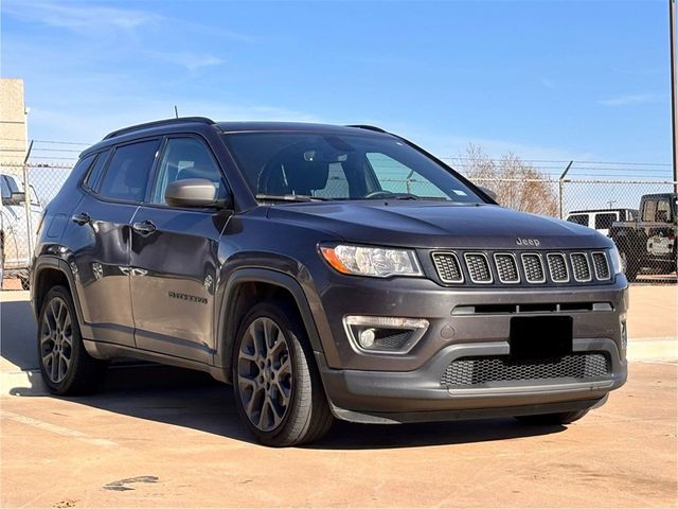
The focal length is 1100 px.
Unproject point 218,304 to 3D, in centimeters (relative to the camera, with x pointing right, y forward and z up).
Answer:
(-69, 636, -29)

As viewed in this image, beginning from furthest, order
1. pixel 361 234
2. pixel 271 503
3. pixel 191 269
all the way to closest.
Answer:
pixel 191 269 > pixel 361 234 > pixel 271 503

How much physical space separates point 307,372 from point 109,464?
1.10m

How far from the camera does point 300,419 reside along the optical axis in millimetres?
5750

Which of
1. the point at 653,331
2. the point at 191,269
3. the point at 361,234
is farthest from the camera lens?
the point at 653,331

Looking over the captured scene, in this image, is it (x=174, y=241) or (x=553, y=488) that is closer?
(x=553, y=488)

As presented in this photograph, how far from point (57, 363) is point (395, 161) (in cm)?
299

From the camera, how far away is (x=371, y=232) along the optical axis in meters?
5.59

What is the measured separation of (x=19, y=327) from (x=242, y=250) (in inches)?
168

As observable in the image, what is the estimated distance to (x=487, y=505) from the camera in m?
4.65

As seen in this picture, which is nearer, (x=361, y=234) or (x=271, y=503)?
(x=271, y=503)

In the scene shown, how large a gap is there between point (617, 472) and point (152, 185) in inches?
144

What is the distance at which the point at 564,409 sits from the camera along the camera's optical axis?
5.98 metres

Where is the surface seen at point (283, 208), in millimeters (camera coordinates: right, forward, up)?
(-312, 6199, 259)

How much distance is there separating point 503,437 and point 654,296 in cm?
788

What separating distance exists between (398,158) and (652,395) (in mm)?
2682

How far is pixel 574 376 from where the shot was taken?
5863 mm

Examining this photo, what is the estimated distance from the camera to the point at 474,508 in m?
4.60

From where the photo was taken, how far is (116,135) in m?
8.38

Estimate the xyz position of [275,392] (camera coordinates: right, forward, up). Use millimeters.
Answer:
(-340, 5965, -747)

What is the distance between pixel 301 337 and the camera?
576 centimetres

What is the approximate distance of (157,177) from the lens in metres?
7.41

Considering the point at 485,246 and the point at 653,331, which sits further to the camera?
the point at 653,331
